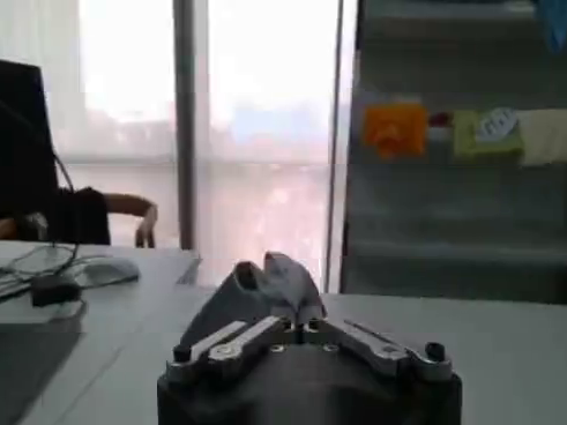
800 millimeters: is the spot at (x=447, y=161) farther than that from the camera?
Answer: Yes
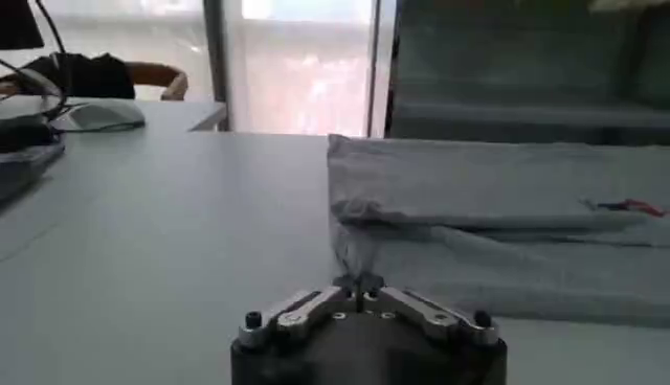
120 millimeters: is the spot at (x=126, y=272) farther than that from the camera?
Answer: Yes
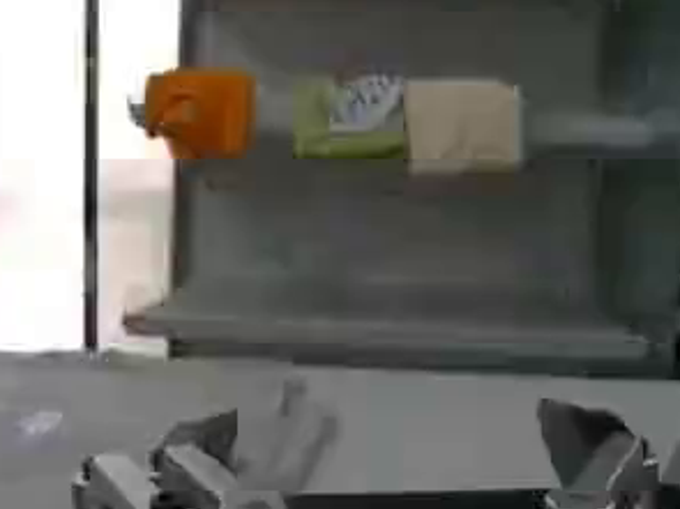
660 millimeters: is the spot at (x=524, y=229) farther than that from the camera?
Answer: Yes
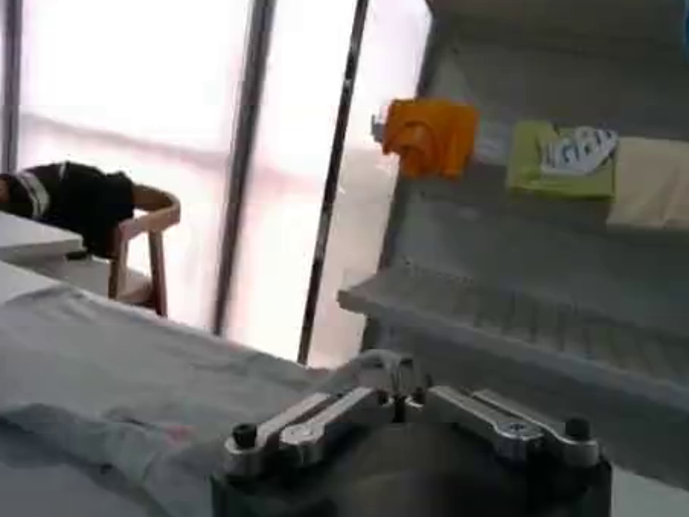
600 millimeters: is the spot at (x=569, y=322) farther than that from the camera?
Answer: Yes
